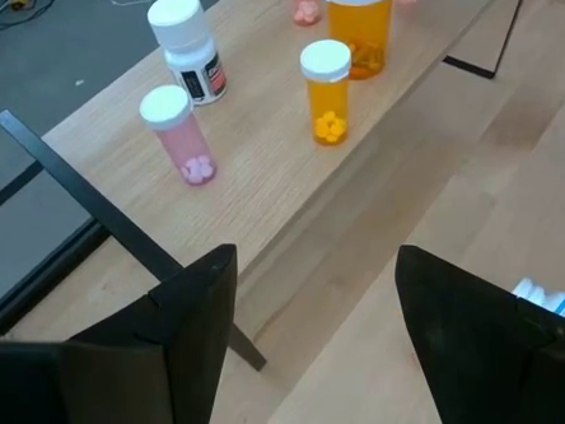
Say how far the small bottle at column 176, row 15 is from the round white cap at column 164, row 110.
(A) 261 millimetres
(B) 133 millimetres
(C) 35 millimetres
(D) 68 millimetres
D
Hey, how wide's the round white cap at column 164, row 110?
(A) 46 millimetres
(B) 132 millimetres
(C) 27 millimetres
(D) 78 millimetres
C
